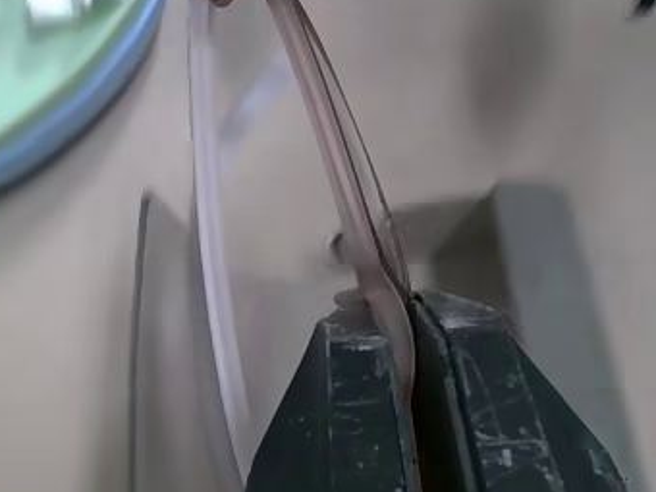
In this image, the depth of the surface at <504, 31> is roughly 23.3 cm.
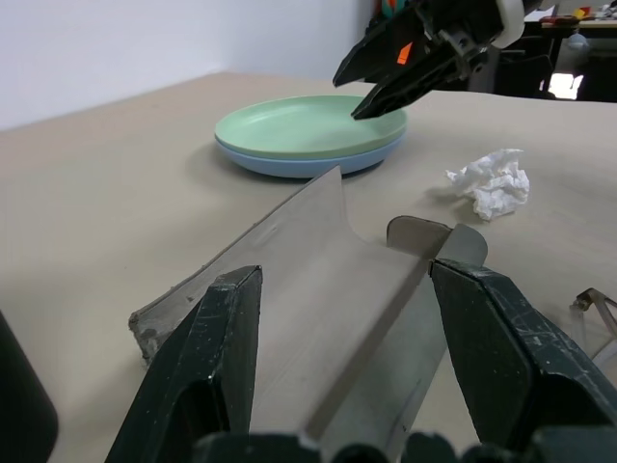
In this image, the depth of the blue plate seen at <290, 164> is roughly 30.6 cm.
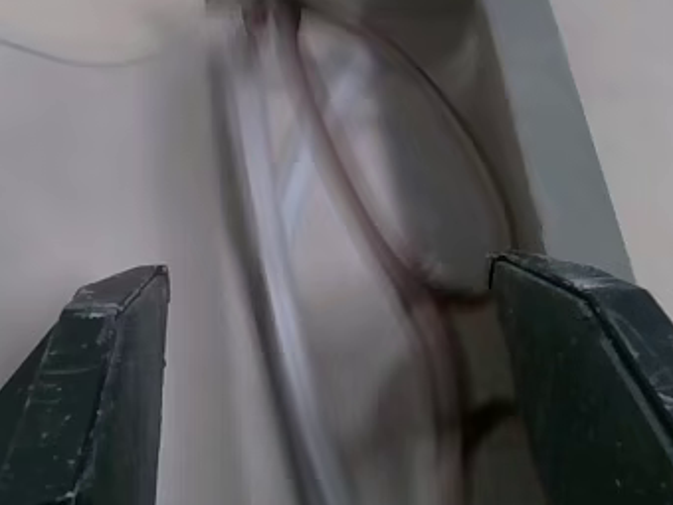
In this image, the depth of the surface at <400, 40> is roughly 15.7 cm.
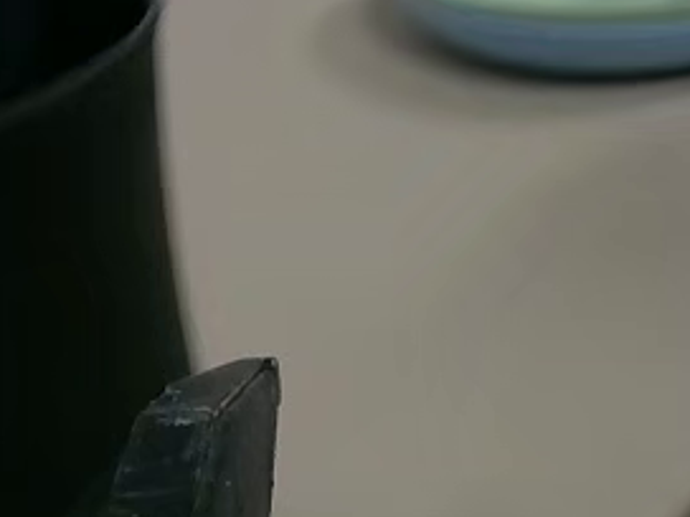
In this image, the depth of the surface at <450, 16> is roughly 37.8 cm.
